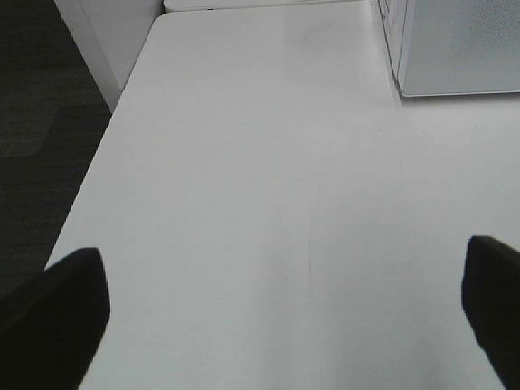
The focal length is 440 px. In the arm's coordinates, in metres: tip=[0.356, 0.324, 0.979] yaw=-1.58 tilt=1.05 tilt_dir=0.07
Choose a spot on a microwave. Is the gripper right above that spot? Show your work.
Microwave: at (476, 23)
Where the gripper would land: below the picture
Error right in the picture ≈ 0.177 m
Error up in the picture ≈ 0.332 m
Picture right, in the arm's axes = (cos(yaw), sin(yaw)) = (cos(-1.58), sin(-1.58)) = (-0.009, -1.000)
Picture up, in the arm's axes = (-sin(yaw), cos(yaw)) = (1.000, -0.009)
Move = error right × picture right + error up × picture up = 0.177 × (-0.009, -1.000) + 0.332 × (1.000, -0.009) = (0.330, -0.180) m
Target = tip + move = (0.356, 0.324) + (0.330, -0.180) = (0.686, 0.144) m
Length of the move = √(0.330² + (-0.180)²) = 0.376 m
Lined up (within 0.02 m)? 0.376 ≥ 0.02, so no
